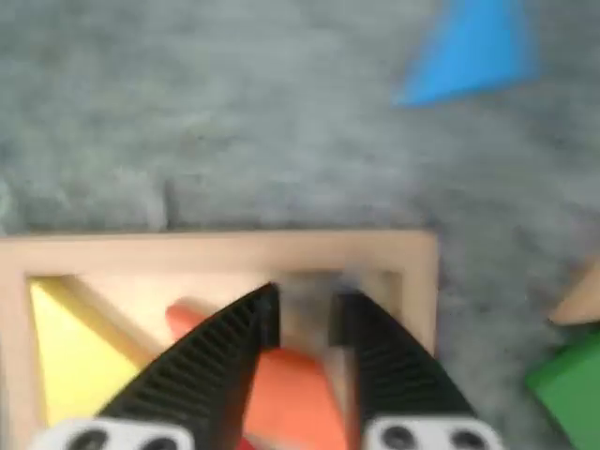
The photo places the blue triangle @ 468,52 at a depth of 12 cm.
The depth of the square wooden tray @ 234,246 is 13 cm.
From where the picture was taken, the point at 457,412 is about 8 cm away.
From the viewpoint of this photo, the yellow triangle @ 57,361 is 13 cm away.
